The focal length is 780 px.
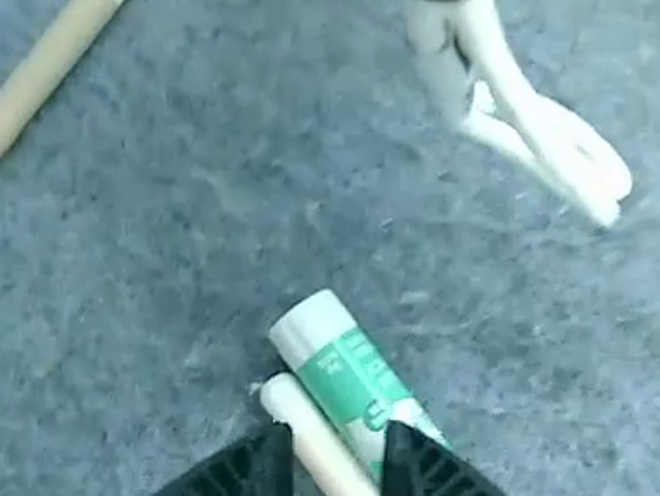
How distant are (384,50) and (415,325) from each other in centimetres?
7.6

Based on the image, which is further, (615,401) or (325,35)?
(325,35)

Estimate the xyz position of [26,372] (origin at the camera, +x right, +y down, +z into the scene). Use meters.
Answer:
(-0.077, 0.032, 0.199)

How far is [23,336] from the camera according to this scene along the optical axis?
0.661 ft

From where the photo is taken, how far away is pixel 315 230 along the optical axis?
0.204 metres

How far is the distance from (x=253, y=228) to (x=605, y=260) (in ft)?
0.300

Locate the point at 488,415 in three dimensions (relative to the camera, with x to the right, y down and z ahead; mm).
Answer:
(39, 42, 190)

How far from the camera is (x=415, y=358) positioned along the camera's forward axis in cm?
19.5

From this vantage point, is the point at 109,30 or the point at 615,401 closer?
the point at 615,401

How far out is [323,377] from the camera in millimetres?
184

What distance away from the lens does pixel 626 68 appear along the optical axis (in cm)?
21.1

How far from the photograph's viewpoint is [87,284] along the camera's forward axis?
20.4cm

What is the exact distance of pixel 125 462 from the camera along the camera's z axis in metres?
0.192

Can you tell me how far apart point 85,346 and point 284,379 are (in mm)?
53

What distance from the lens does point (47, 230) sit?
0.209 m

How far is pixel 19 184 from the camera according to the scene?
0.696 feet

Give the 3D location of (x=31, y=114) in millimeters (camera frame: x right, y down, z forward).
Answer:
(-79, -35, 213)

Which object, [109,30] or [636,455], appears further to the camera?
[109,30]

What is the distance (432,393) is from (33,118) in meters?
0.130

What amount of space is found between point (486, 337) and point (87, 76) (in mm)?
129

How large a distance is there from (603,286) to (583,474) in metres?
0.048
